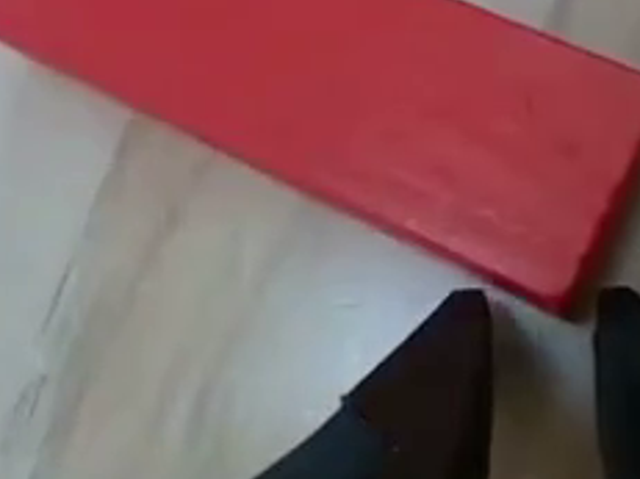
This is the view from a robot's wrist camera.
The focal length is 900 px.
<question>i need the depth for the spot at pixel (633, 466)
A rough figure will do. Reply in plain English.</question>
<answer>Close to 0.08m.</answer>
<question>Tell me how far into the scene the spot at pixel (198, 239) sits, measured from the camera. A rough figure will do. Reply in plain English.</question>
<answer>Looks like 0.11m.</answer>
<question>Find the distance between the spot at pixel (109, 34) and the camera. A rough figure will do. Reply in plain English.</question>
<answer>The spot at pixel (109, 34) sits about 0.10m away.</answer>
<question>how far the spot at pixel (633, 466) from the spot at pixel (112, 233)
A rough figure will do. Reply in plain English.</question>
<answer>I get 0.07m.</answer>
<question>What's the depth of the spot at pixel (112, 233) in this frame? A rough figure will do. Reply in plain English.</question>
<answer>About 0.12m.</answer>
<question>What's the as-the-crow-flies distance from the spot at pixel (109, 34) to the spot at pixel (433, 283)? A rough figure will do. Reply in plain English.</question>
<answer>Around 0.04m.</answer>
